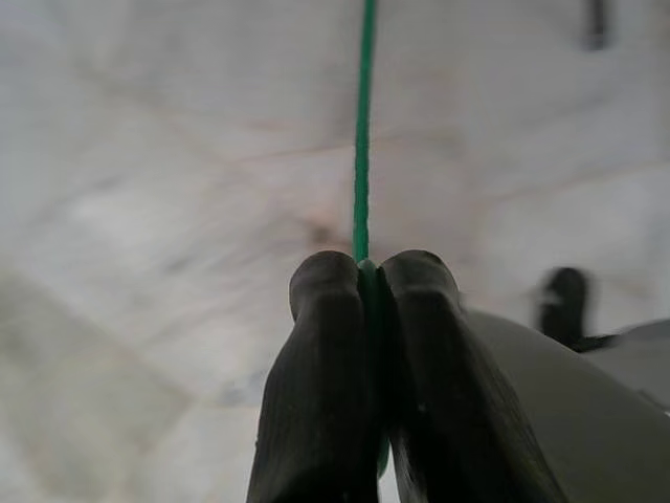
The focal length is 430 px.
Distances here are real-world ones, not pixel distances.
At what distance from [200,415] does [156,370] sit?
0.307 ft

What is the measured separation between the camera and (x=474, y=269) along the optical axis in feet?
1.981

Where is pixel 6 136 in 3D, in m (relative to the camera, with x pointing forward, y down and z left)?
(0.707, -0.192, 0.560)

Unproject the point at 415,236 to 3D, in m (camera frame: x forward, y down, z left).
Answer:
(0.601, -0.020, -0.106)

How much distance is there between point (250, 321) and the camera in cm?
61.5

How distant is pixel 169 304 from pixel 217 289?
75 millimetres

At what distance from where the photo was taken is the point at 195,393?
0.626 meters

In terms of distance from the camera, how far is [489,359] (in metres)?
0.065

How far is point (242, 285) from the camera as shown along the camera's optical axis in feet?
2.004

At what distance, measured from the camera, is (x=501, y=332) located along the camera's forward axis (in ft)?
0.409

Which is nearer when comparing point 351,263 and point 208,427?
point 351,263

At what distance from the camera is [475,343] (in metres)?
0.066

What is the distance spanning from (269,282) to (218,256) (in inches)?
3.25

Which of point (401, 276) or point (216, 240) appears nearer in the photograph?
point (401, 276)

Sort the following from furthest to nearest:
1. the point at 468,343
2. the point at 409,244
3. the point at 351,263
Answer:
1. the point at 409,244
2. the point at 351,263
3. the point at 468,343

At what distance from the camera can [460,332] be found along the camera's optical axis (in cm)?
6.6

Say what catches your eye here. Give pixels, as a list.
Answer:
- thin green wire hanger [364, 127]

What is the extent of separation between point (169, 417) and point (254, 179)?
378mm
